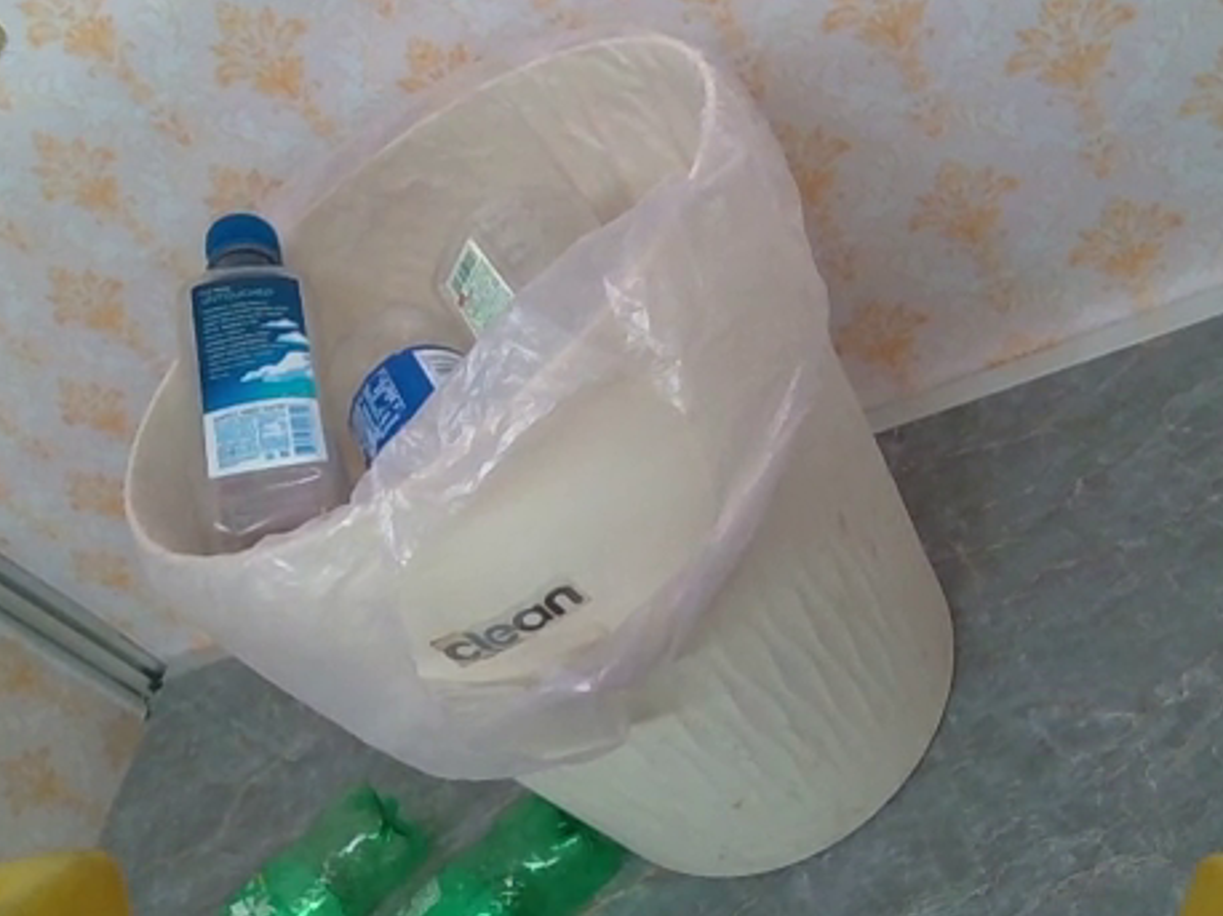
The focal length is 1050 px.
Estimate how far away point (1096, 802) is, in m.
0.434
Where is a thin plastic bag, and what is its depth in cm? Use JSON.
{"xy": [538, 546], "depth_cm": 29.8}
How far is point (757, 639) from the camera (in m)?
0.374
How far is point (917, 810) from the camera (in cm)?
47.3
